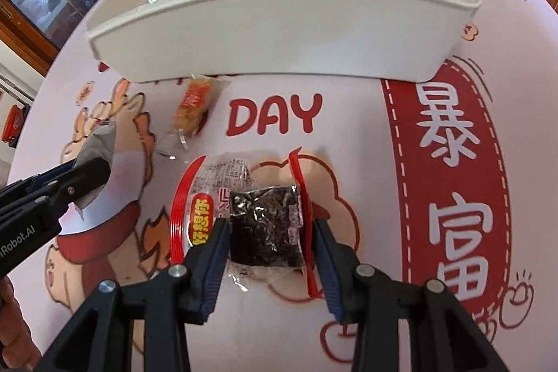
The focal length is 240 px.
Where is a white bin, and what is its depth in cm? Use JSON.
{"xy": [393, 24], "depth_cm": 10.8}
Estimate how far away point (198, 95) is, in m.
0.17
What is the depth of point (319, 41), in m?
0.14
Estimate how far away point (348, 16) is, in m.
0.11
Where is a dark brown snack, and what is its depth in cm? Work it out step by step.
Position in the image: (265, 218)
Endpoints: (264, 188), (267, 266)
Size in pixels = √((267 − 264)² + (266 − 188)²) = 78 px
Physical size ≈ 3.9 cm
Distance from the camera = focal length × physical size ÷ size in pixels = 240 × 3.9 ÷ 78 = 12.0 cm
